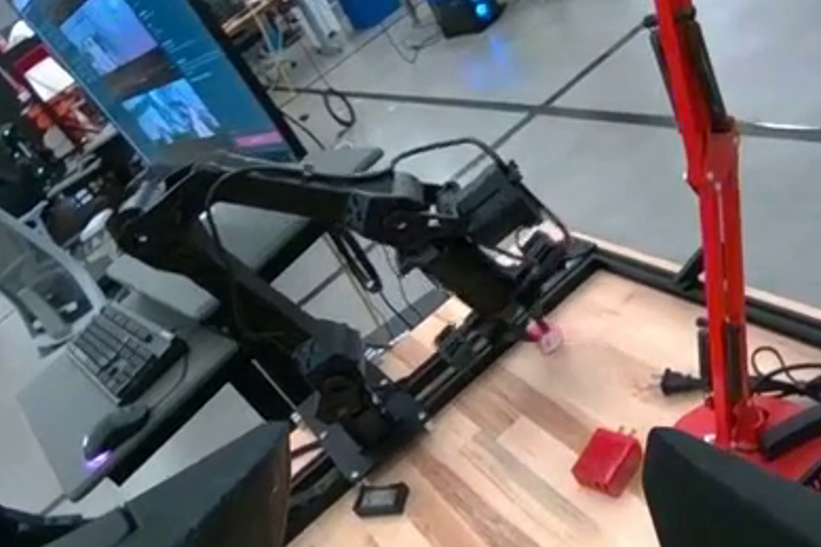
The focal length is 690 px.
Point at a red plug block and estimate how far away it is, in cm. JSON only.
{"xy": [613, 453], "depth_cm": 65.9}
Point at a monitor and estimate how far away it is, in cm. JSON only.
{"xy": [112, 7], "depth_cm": 102.9}
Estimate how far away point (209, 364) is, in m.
1.143
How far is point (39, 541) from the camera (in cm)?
69.5
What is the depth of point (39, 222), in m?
3.418
